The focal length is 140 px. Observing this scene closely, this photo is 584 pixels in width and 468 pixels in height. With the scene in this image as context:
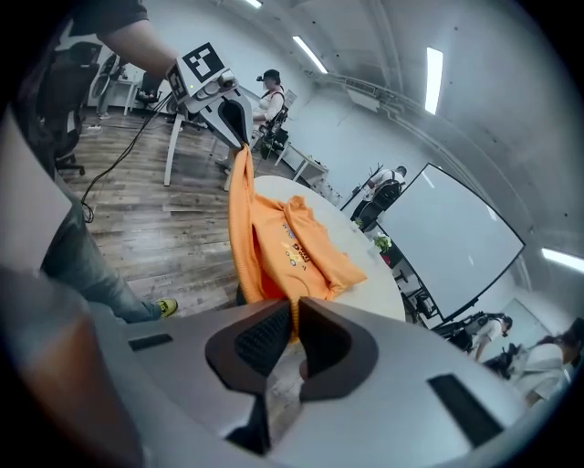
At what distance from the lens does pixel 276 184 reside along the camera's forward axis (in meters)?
0.640

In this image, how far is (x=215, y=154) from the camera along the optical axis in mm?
2135

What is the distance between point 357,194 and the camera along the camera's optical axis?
317.1cm

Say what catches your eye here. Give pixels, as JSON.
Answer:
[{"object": "orange cloth", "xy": [275, 248]}]

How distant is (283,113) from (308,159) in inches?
67.77

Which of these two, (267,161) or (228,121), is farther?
(267,161)

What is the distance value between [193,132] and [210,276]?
340.3 cm

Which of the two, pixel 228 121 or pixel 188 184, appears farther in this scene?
pixel 188 184

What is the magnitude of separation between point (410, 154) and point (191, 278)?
4.295 m

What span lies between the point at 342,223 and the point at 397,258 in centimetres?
134.0

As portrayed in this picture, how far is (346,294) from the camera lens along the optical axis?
14.56 inches

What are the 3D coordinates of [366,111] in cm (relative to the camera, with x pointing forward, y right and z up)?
(289.4, 195.1, 334.7)

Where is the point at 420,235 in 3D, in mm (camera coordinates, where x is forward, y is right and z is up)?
(1008, 1127, -40)

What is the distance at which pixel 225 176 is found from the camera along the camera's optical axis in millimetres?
1847

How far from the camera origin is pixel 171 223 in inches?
35.23

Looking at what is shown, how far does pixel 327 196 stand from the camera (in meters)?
3.520

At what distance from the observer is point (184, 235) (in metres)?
0.917
